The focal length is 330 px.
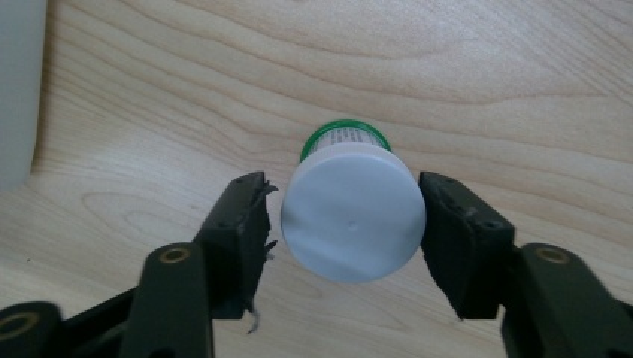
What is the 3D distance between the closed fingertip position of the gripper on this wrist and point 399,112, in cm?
4.5

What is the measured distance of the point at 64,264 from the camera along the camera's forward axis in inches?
6.55

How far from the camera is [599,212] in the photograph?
0.14m

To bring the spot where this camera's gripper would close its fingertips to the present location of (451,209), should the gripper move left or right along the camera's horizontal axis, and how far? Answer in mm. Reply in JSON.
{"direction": "right", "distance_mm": 24}

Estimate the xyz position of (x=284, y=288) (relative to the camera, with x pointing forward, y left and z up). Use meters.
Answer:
(0.164, 0.016, -0.056)

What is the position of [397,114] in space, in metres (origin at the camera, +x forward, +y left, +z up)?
(0.131, -0.033, 0.026)

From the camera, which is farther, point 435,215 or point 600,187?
point 600,187

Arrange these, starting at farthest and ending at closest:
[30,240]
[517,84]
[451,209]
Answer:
[30,240]
[517,84]
[451,209]

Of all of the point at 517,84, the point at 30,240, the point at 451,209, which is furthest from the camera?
the point at 30,240

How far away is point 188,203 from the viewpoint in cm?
15.0

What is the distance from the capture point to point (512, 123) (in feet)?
0.42

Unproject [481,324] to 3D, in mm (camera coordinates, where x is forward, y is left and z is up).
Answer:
(164, -84, -74)

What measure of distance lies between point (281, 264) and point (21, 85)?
126 mm

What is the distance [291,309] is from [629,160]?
0.16 metres

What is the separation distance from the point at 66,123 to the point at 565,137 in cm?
20.9

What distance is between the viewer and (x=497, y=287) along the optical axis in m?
0.07

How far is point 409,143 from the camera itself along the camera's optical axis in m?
0.14

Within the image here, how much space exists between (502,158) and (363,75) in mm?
68

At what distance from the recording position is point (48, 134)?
0.14 metres

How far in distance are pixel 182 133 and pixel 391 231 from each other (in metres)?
0.10

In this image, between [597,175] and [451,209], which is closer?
[451,209]

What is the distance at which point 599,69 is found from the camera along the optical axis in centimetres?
12.1

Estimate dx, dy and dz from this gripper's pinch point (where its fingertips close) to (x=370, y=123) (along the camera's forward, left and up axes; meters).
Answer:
(0.020, -0.014, 0.029)

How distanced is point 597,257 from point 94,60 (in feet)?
0.77

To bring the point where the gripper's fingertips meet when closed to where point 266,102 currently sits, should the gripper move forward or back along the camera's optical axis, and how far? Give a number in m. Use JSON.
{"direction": "forward", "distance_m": 0.020}

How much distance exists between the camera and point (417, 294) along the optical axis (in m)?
0.16

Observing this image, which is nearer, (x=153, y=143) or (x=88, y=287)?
(x=153, y=143)
